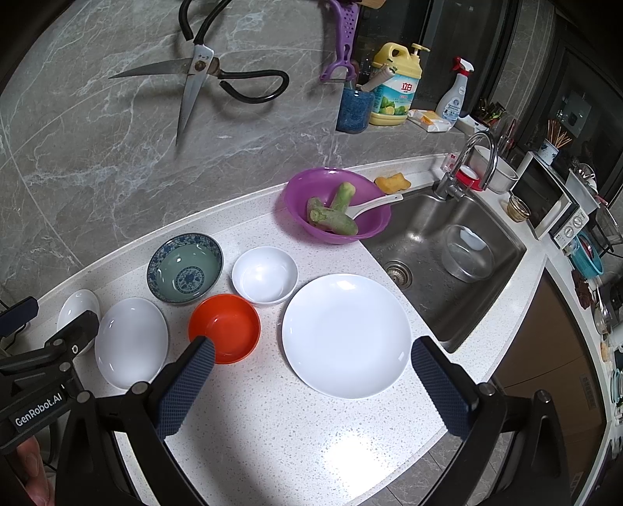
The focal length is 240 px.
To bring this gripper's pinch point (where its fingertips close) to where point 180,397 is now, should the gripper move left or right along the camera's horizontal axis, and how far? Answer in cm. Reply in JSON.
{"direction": "left", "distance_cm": 5.3}

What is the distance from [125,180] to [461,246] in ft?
3.70

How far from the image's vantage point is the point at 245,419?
28.7 centimetres

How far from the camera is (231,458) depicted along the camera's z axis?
9.70 inches

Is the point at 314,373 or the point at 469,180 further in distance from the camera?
the point at 469,180

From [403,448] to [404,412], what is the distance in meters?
0.07

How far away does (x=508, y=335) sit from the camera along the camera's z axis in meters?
0.41

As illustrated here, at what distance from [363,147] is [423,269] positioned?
0.50m

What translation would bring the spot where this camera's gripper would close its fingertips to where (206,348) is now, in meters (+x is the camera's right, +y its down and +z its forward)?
(-0.051, 0.002, -0.030)

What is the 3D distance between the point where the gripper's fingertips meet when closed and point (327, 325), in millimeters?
272

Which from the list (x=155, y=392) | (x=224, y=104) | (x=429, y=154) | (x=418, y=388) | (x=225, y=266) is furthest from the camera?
(x=429, y=154)

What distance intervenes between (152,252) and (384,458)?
0.56 metres

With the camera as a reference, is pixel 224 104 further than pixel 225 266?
No

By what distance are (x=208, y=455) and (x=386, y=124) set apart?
2.702 feet

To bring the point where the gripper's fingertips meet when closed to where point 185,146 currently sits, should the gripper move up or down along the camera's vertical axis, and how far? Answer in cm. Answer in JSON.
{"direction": "up", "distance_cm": 23.2}

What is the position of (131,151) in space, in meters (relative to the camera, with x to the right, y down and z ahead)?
(-0.272, -0.176, 0.242)

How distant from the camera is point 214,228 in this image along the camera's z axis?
1.498 feet

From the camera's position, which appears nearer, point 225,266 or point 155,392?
point 155,392

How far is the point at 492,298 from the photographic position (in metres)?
0.51

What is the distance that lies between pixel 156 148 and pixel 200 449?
462mm

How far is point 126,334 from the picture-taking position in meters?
0.32

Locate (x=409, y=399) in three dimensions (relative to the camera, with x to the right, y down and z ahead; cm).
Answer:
(16.4, 22.1, 33.0)

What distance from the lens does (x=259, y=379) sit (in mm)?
328

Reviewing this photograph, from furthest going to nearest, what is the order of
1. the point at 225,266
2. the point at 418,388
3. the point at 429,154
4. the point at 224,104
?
the point at 429,154, the point at 225,266, the point at 418,388, the point at 224,104

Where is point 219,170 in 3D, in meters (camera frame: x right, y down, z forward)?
(-0.169, -0.178, 0.376)

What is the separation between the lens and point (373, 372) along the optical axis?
0.35 meters

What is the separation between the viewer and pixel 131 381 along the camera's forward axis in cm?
27.8
